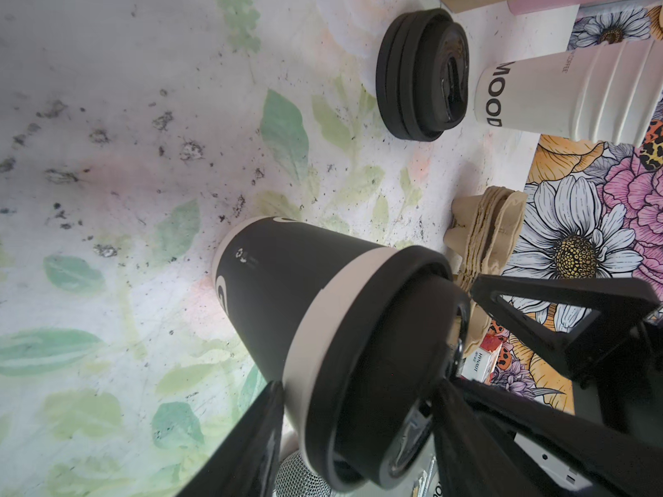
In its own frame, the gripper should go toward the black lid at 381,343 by 0.2 inches right and 0.9 inches up.
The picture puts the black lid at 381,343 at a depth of 3.4 inches.
